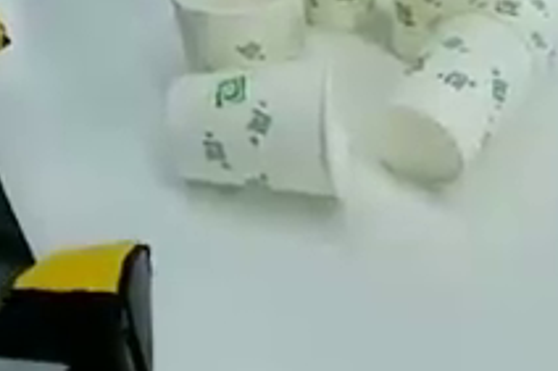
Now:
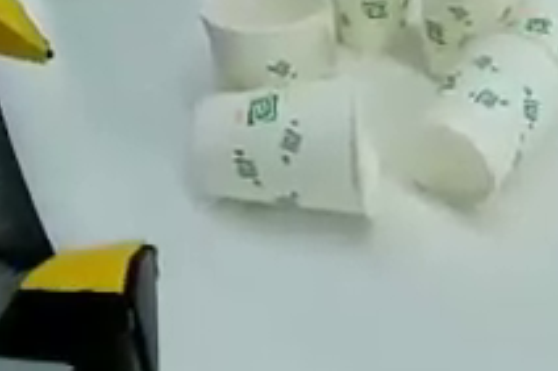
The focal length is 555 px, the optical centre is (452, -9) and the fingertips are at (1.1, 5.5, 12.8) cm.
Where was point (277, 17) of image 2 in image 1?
out of view
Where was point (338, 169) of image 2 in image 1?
[307, 151]
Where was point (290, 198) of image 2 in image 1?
[259, 180]
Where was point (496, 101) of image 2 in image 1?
[464, 82]
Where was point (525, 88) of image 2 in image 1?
[493, 69]
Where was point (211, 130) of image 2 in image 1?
[180, 112]
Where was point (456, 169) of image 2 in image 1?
[425, 150]
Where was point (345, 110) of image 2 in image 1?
[314, 92]
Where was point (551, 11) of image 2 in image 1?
out of view
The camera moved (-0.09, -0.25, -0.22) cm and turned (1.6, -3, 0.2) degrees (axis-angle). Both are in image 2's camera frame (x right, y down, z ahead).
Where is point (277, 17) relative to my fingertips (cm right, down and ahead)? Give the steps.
Same point in image 1: out of view, so can't triangulate
Depth by eye ≈ 31.4 cm
Right of the camera ≈ -10.3 cm
Down from the camera ≈ 1.5 cm
From the fingertips = (right, down, depth) - fingertips = (-10.3, 1.5, 31.4) - (1.1, 5.5, 12.8) = (-11.4, -4.0, 18.6) cm
Between the fingers? no
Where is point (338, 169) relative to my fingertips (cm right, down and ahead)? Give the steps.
Same point in image 1: (307, 151)
Lens distortion: too large to triangulate
Depth by eye ≈ 23.3 cm
Right of the camera ≈ -5.1 cm
Down from the camera ≈ 7.9 cm
From the fingertips = (right, down, depth) - fingertips = (-5.1, 7.9, 23.3) - (1.1, 5.5, 12.8) = (-6.2, 2.4, 10.5) cm
Between the fingers? no
